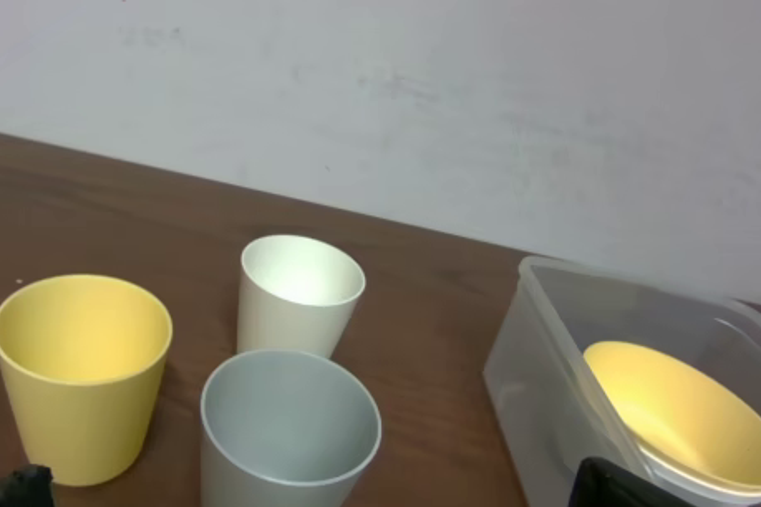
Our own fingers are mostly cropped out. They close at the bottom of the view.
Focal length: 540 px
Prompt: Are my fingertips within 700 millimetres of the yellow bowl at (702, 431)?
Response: yep

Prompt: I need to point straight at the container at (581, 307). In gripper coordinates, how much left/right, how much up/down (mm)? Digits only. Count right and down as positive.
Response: +200, +101

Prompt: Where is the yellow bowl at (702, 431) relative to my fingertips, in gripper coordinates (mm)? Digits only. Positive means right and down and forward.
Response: +264, +160, +207

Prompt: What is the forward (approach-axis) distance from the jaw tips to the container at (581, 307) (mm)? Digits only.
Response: 272

